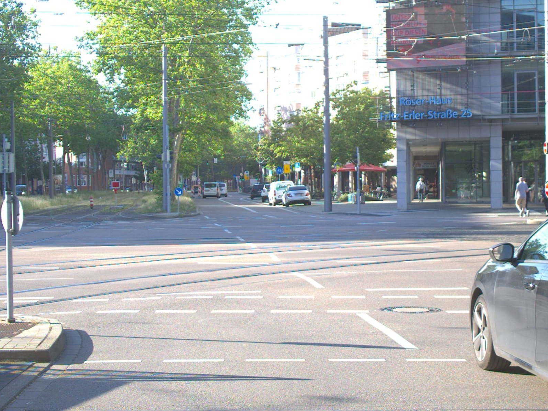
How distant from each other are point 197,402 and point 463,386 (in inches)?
84.3

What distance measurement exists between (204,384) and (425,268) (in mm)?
12007

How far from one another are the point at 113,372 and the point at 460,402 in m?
3.02

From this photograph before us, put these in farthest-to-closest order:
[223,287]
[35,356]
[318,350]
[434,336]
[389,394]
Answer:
[223,287], [434,336], [318,350], [35,356], [389,394]

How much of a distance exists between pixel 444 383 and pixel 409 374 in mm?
468

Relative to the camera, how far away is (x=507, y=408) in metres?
8.15

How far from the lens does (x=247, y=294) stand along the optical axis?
16.6 m

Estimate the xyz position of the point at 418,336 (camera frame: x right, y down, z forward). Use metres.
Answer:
(1.48, 1.33, 12.00)

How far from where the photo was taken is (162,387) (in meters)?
8.92

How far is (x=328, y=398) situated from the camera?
8577mm

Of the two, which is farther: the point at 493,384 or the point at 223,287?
the point at 223,287

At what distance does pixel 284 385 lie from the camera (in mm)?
9069

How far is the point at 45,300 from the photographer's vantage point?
1633cm

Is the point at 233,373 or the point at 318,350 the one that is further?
the point at 318,350

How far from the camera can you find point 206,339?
464 inches

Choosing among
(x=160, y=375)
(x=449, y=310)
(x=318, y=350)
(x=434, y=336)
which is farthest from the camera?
(x=449, y=310)

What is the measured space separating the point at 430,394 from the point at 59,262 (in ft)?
54.1

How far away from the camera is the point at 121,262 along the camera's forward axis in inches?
943

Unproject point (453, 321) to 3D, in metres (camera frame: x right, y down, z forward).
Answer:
(2.04, 1.31, 13.33)

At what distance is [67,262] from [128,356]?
13819 millimetres

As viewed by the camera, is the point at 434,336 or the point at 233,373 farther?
the point at 434,336

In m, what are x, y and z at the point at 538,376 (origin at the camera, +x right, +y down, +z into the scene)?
(1.90, 1.22, 8.45)

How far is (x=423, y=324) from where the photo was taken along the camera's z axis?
13.1 m
